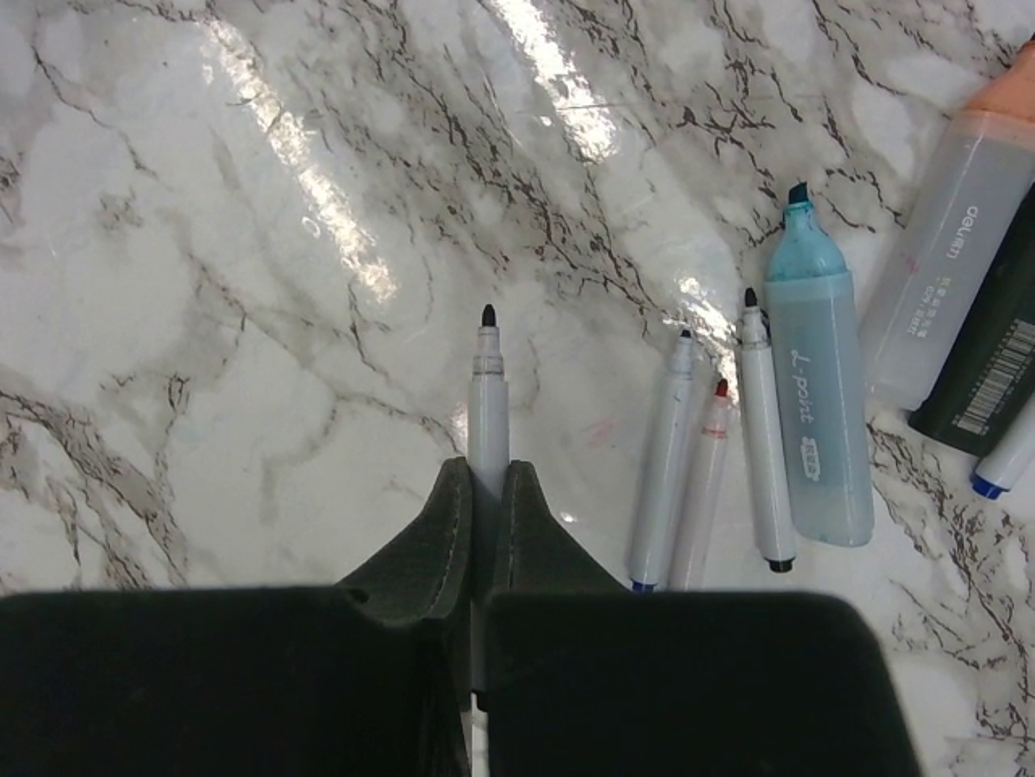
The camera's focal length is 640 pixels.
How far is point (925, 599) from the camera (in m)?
0.20
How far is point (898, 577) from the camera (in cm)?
20.1
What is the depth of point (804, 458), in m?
0.18
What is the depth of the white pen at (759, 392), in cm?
19.7
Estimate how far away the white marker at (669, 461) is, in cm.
18.7
